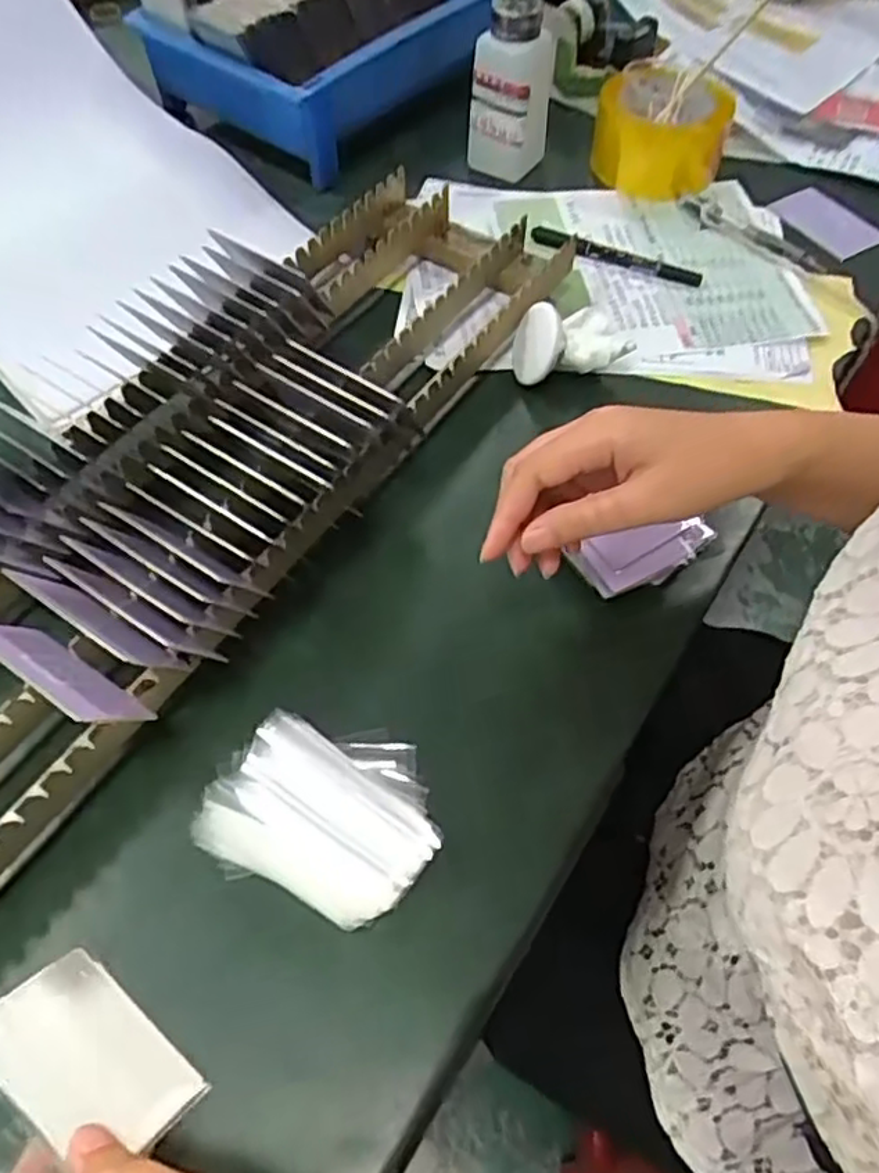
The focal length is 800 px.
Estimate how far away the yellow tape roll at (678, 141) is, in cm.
68.3
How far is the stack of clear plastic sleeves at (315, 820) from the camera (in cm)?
39.2
